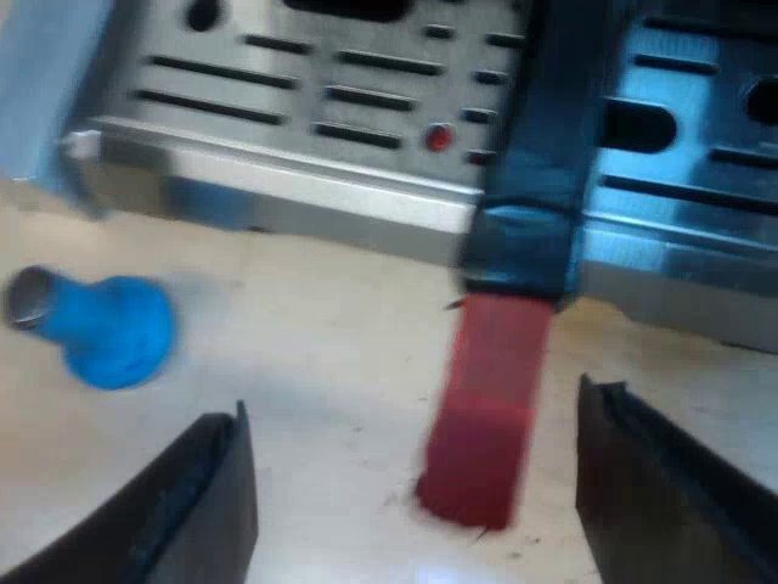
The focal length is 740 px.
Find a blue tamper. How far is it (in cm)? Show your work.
Position in the image: (110, 329)
Endpoints: (84, 382), (95, 282)
Size in the image = sqrt((95 - 84)^2 + (382 - 282)^2) = 101 px
True size ≈ 4.2 cm
Depth = focal length * true size / size in the image = 740 * 4.2 / 101 = 30.8 cm
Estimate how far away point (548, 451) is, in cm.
29.2
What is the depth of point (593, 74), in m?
0.183
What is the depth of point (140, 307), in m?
0.316
